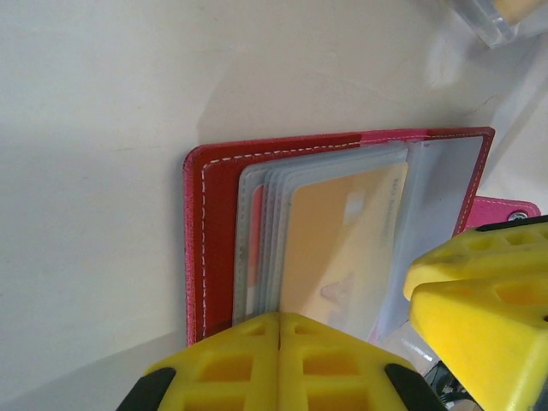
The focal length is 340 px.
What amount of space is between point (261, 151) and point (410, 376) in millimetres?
53

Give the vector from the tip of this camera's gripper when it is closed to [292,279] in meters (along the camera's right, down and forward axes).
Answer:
(0.003, -0.014, -0.001)

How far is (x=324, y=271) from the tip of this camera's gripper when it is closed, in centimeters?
2.3

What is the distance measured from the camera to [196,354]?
69 millimetres

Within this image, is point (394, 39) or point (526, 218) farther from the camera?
point (526, 218)

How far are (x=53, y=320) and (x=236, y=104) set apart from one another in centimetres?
5.6

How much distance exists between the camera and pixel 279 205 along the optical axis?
7.9 cm

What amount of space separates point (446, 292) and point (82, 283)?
9.6 centimetres

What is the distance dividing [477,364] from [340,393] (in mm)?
55

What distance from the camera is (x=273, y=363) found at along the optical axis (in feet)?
0.21

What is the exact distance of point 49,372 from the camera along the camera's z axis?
66 millimetres

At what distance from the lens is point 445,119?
0.467ft

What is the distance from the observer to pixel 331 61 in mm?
87

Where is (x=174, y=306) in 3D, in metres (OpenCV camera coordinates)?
(-0.024, 0.025, 0.081)

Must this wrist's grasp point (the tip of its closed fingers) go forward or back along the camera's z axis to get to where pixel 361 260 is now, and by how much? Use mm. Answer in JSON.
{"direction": "forward", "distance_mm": 27}

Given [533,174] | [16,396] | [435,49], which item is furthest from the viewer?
[533,174]

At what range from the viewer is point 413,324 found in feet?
0.35

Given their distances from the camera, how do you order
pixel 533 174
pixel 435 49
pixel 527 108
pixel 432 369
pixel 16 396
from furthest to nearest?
pixel 432 369
pixel 533 174
pixel 527 108
pixel 435 49
pixel 16 396

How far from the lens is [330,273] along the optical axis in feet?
0.35

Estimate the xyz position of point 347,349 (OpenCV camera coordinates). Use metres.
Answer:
(0.015, 0.030, 0.070)

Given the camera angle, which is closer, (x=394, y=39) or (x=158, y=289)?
(x=158, y=289)

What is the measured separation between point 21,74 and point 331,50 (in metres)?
0.07

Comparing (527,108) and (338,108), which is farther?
(527,108)

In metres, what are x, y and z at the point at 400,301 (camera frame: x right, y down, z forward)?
(0.061, 0.047, 0.161)

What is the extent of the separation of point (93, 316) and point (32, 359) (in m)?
0.01

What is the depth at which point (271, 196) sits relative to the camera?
0.08 m

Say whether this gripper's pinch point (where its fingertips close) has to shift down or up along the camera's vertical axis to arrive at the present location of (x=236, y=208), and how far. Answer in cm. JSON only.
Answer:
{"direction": "up", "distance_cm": 3.4}
